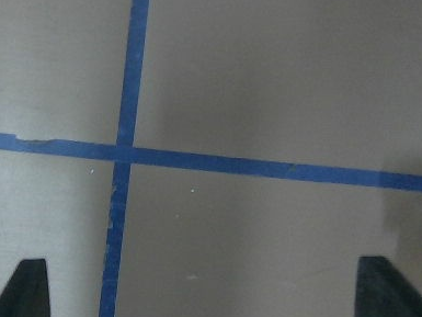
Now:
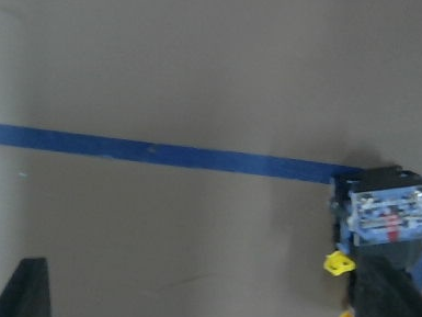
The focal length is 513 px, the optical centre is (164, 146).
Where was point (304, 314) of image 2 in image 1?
hidden
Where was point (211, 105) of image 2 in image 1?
[338, 134]
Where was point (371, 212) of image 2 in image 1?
out of view
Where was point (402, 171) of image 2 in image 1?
out of view
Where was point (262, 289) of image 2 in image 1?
hidden
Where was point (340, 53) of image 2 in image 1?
out of view
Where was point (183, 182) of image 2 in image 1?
[315, 193]
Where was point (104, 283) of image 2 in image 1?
[251, 276]
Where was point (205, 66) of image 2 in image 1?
[335, 104]
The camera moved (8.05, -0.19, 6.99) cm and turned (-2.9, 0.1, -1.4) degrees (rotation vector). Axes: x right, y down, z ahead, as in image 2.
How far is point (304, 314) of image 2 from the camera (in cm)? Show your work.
Same point in image 1: hidden, so can't triangulate
Estimated depth ≈ 25.7 cm
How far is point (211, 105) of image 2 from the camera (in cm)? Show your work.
Same point in image 1: (338, 134)
Lens distortion: small
Without the rotation = (338, 134) rotated by (2.9, -0.1, 1.4) degrees = (338, 112)
Shift in x = 338 - 211 = 127 px
Pixels from centre = 338 - 164 = 174 px
Depth = (focal length × move right - pixels from centre × move ahead) / shift = (513 × 8.05 - 174 × 6.99) / 127 = (4129.65 - 1216.26) / 127 = 2913.39 / 127 = 22.9 cm
